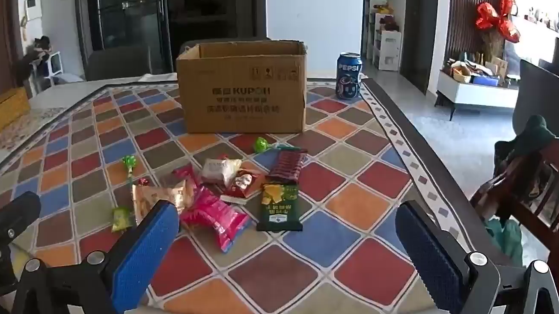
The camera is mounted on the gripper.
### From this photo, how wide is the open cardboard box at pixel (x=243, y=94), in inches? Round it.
About 9 in

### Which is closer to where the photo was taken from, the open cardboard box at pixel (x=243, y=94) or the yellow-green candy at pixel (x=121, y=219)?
The yellow-green candy

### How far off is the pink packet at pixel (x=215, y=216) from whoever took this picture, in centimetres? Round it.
About 27 cm

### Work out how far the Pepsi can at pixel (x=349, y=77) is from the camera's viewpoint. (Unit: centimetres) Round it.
About 62 cm

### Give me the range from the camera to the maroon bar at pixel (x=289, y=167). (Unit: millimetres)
About 387 mm

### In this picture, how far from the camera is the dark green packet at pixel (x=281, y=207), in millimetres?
About 309 mm

